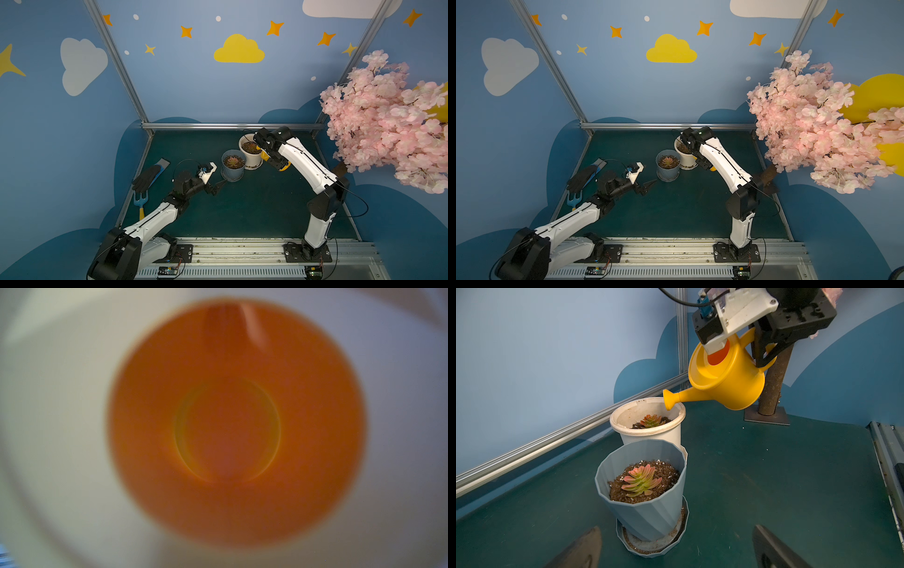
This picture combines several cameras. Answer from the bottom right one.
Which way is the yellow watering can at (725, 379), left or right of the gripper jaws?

Right

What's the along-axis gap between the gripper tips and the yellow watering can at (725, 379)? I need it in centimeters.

17.8 centimeters

